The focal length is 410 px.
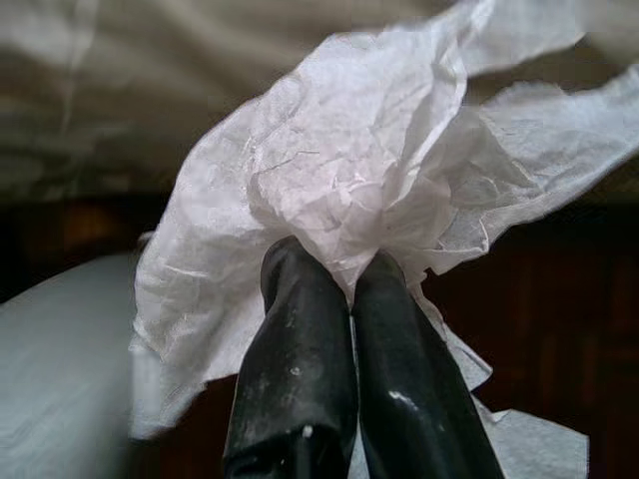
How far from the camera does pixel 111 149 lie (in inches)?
9.55

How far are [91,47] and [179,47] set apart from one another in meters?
0.04

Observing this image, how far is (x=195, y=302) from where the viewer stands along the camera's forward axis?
129 millimetres

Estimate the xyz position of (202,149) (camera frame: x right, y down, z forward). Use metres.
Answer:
(-0.035, -0.026, 0.121)

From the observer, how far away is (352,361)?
0.200ft

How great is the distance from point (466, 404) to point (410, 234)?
0.127 ft

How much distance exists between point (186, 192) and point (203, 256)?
0.78 inches

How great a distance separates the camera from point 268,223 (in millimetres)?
97

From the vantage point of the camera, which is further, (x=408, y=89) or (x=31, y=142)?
(x=31, y=142)

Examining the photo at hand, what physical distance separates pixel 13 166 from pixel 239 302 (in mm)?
217

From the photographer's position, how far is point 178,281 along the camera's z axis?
0.13 metres

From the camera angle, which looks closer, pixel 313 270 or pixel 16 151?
pixel 313 270

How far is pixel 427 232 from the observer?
0.305 feet

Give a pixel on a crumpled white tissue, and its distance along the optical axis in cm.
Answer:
(348, 179), 7.9 cm

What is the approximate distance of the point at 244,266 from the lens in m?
0.12

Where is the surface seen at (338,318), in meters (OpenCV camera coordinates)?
(0.003, 0.013, 0.064)

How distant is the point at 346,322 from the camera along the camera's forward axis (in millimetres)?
65

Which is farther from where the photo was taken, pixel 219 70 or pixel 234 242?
pixel 219 70
